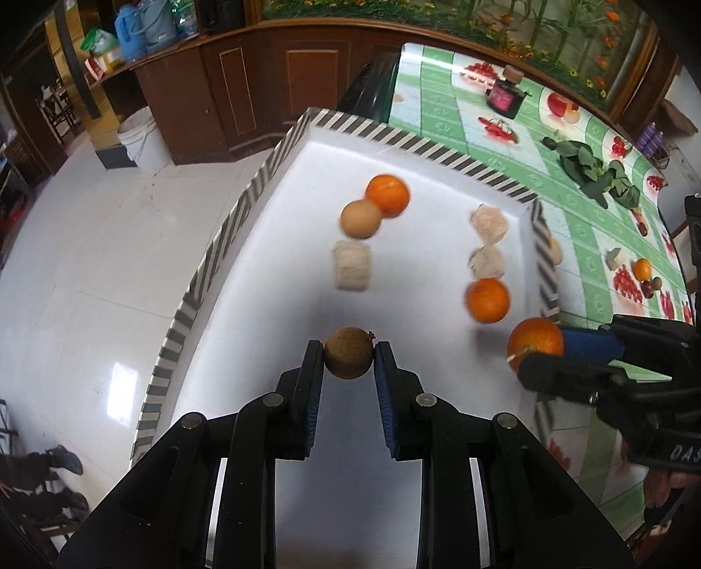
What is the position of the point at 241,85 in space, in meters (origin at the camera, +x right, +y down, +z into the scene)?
(-0.496, -0.938, 0.931)

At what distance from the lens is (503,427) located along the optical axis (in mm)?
61

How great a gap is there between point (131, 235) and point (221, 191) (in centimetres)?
54.8

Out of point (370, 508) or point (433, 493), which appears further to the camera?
point (370, 508)

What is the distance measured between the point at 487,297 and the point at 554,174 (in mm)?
289

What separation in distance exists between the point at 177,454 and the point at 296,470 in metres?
0.094

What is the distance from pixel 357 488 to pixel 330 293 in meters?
0.122

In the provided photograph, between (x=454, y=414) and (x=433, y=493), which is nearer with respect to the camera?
(x=433, y=493)

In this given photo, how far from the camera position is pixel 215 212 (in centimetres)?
113.0

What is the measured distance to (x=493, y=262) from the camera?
177 mm

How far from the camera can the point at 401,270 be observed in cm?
18.3

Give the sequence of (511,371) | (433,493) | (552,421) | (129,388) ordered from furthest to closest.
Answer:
(129,388) > (511,371) > (552,421) > (433,493)

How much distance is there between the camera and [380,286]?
17.6 cm

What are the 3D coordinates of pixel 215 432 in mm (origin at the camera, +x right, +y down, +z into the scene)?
(-40, 44, 66)

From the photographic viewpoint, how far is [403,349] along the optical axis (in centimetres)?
16.1

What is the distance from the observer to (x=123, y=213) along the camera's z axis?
111.0cm

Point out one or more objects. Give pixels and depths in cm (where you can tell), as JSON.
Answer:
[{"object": "white bucket", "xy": [143, 140], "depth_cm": 102.4}, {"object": "tan round fruit", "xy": [360, 219], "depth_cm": 17.1}, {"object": "small brown round fruit", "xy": [349, 360], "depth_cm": 11.2}, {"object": "wooden counter", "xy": [263, 83], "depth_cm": 97.9}, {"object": "dark box", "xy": [505, 97], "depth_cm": 30.1}, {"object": "green fruit-print cloth", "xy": [583, 245]}]

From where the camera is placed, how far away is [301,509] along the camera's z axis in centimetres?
11.4
